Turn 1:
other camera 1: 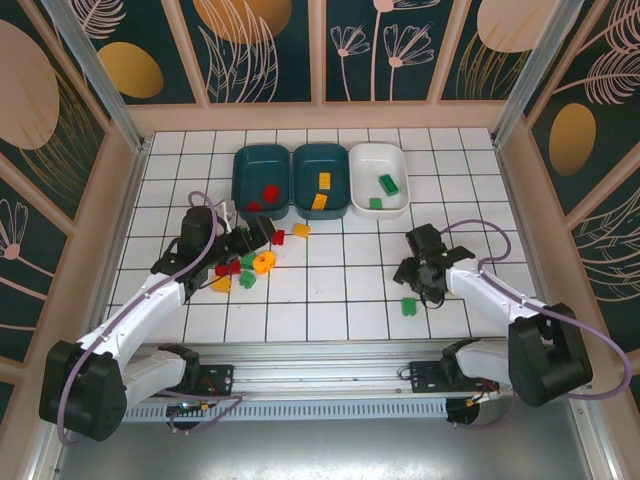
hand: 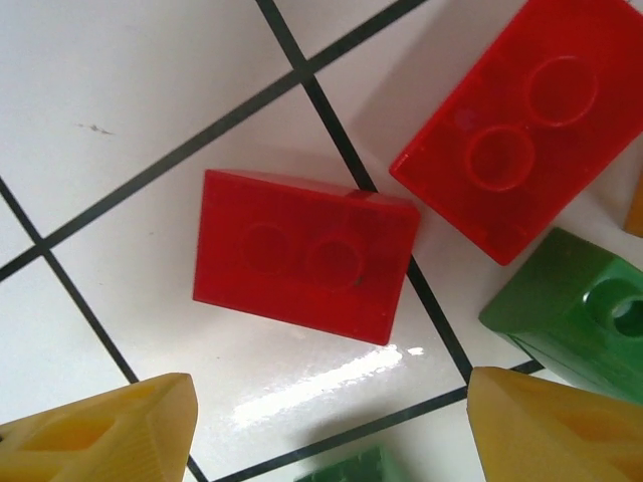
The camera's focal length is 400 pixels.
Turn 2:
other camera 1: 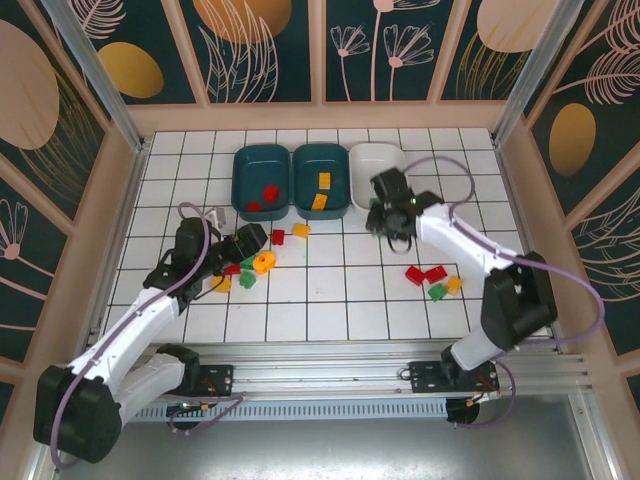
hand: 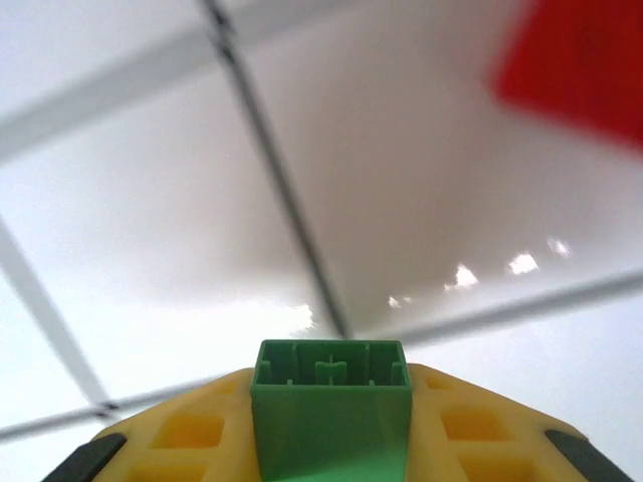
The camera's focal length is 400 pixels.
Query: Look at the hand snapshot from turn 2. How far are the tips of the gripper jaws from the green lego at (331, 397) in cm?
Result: 2.0 cm.
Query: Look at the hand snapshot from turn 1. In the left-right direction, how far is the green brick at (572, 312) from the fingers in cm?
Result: Right by 4.9 cm.
